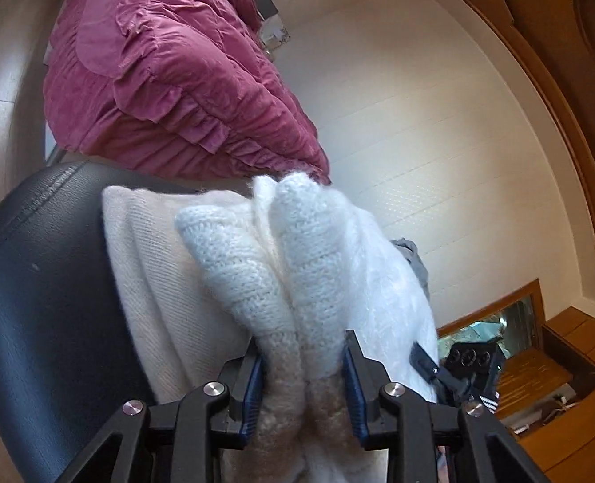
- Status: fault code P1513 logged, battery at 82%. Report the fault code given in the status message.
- P1513
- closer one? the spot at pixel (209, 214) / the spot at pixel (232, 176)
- The spot at pixel (209, 214).
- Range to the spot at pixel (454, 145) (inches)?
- About 84.8 inches.
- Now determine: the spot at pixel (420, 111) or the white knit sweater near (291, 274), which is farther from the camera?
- The spot at pixel (420, 111).
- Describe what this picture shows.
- A two-fingered black gripper holds a fuzzy white knit garment by a black padded seat, with a ruffled magenta cover and wooden furniture in the background.
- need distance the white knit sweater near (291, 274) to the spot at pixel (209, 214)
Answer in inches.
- About 1.5 inches.
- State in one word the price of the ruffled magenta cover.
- Unknown
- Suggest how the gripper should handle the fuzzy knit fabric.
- Grip gently, avoid snagging the knit
